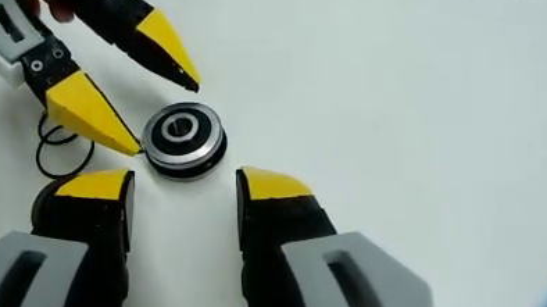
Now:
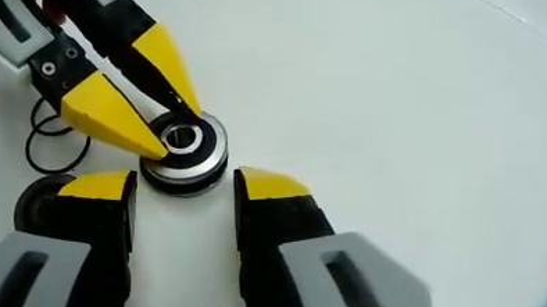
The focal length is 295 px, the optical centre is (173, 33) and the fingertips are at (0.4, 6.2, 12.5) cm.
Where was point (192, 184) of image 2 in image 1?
[190, 168]
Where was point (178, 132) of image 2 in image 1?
[177, 122]
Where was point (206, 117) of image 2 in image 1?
[200, 107]
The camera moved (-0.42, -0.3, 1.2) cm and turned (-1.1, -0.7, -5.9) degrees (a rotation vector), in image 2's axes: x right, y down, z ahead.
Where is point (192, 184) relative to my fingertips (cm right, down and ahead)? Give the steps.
Same point in image 1: (190, 168)
Lens distortion: too large to triangulate
Depth ≈ 11.7 cm
Right of the camera ≈ 0.8 cm
Down from the camera ≈ 6.6 cm
From the fingertips = (right, down, depth) − fingertips = (0.8, 6.6, 11.7) − (0.4, 6.2, 12.5) = (0.4, 0.4, -0.8) cm
Would closing now pinch that exact spot? yes
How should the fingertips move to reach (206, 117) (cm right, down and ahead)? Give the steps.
Same point in image 1: (200, 107)
Lens distortion: small
With the camera's turn undone = (200, 107) rotated by (1.1, 0.7, 5.9) degrees = (196, 104)
Disparity in y = 104 − 117 = -13 px
Pixels from centre = 104 − 33 = 71 px
Depth = (focal length × move down − pixels from centre × move ahead) ÷ disparity = (295 × (-0.3) − 71 × 1.2) ÷ (-13) = (-88.5 − 85.2) ÷ (-13) = -173.7 ÷ (-13) = 13.4 cm
Right of the camera = (x − centre x) × depth ÷ focal length = (206 − 173) × 13.4 ÷ 295 = 1.5 cm
Down from the camera = (y − centre y) × depth ÷ focal length = (117 − 33) × 13.4 ÷ 295 = 3.8 cm
From the fingertips = (right, down, depth) − fingertips = (1.5, 3.8, 13.4) − (0.4, 6.2, 12.5) = (1.1, -2.4, 0.9) cm
Would closing now pinch that exact spot? no
